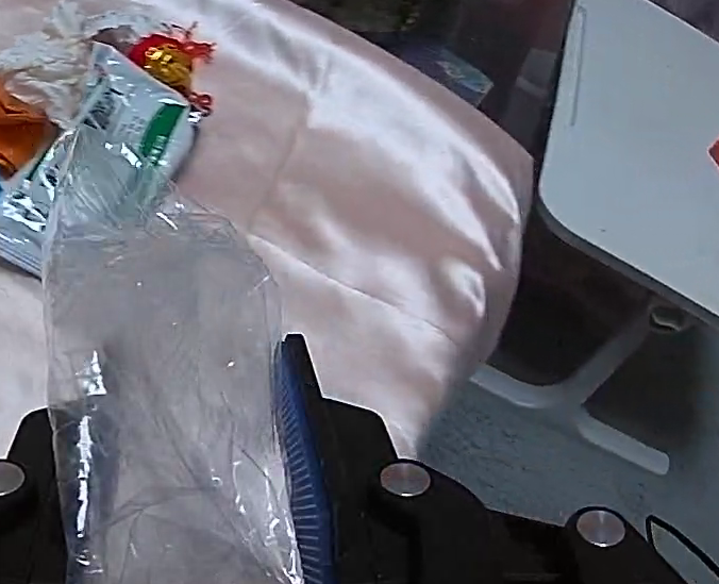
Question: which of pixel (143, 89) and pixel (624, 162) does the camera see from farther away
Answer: pixel (624, 162)

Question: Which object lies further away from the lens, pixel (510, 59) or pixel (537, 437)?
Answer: pixel (537, 437)

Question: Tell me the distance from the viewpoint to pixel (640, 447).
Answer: 762 millimetres

